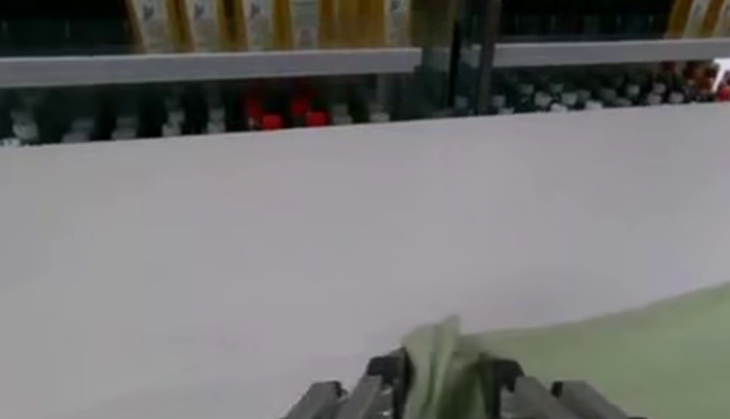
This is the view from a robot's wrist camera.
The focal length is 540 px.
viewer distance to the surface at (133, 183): 36.2 centimeters
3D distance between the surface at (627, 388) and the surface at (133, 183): 31.4 centimeters
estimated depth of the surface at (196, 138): 41.7 centimeters
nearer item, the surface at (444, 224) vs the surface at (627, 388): the surface at (627, 388)
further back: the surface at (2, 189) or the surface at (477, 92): the surface at (477, 92)
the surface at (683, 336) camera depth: 25.3 centimeters
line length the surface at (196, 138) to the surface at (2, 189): 12.4 centimeters
